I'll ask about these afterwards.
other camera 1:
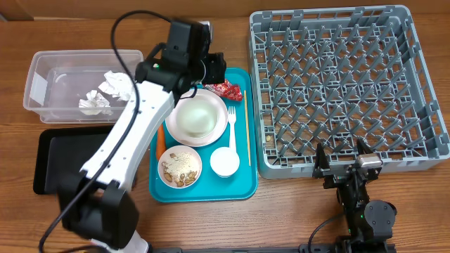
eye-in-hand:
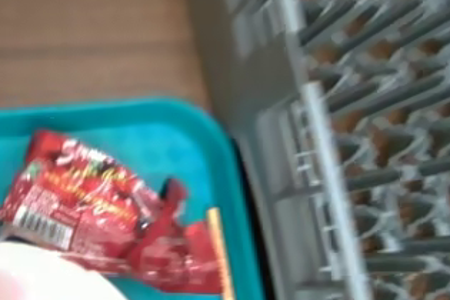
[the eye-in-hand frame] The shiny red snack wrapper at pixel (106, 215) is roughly 6.0 cm across.
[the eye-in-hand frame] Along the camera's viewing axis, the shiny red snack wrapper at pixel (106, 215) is 27.3 cm out.
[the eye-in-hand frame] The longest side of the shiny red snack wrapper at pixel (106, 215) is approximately 11.8 cm.
